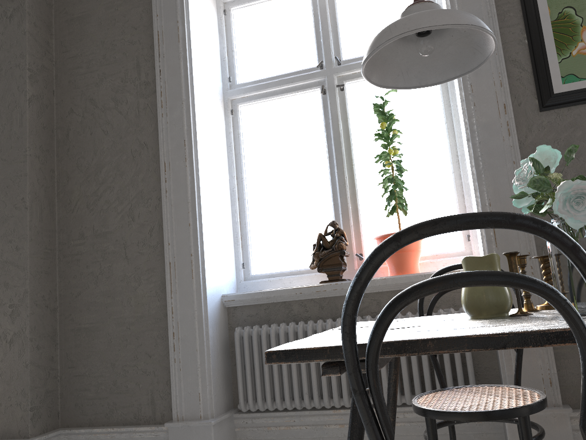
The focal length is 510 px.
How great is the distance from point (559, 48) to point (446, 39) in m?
1.02

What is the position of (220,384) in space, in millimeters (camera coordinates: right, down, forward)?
(-477, 832, 2563)

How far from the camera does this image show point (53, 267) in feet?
9.20

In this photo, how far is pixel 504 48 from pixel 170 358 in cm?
217

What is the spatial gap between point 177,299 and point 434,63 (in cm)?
170

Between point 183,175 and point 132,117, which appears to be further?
point 132,117

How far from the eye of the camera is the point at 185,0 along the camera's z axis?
2.82m

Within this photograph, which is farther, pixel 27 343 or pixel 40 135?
pixel 40 135

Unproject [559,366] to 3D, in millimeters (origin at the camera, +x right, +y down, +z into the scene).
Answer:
(1002, 601, 2077)

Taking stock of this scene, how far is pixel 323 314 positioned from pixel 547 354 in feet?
3.46

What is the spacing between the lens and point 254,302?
2.68m

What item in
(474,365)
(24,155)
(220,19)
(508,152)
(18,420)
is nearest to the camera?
(508,152)

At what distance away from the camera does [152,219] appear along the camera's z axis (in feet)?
8.86

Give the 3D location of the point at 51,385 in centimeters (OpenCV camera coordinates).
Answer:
(-139, 88, 268)

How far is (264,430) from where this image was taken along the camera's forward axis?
2.58m

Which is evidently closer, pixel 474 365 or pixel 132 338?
pixel 474 365

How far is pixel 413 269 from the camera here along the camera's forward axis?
2.49 m

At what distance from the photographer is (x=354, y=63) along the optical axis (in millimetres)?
2889

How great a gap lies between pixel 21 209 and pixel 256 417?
65.3 inches

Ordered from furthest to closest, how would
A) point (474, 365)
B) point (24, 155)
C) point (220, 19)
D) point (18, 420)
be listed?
1. point (220, 19)
2. point (24, 155)
3. point (18, 420)
4. point (474, 365)

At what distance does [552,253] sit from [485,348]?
1.15 ft

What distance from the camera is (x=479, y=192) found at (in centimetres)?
223

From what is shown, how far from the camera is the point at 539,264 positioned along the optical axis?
2.15 meters
